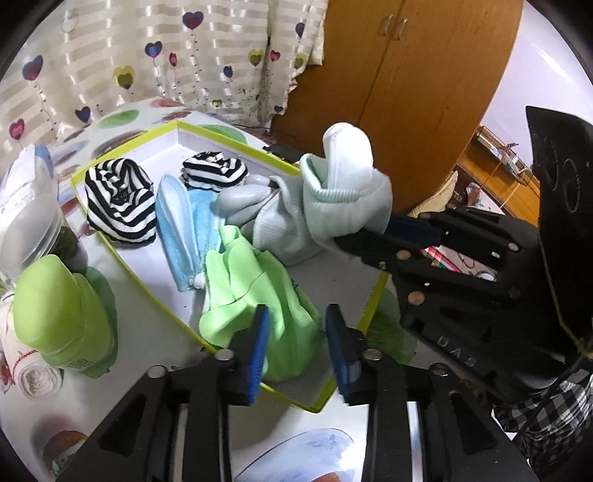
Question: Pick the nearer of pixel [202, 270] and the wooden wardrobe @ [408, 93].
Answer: pixel [202, 270]

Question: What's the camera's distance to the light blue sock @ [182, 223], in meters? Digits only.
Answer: 0.131

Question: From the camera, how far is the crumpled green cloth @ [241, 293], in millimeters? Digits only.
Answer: 131

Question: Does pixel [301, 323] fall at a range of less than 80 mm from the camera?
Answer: no

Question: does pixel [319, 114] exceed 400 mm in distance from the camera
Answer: yes

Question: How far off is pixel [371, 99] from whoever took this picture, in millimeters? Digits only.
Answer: 664

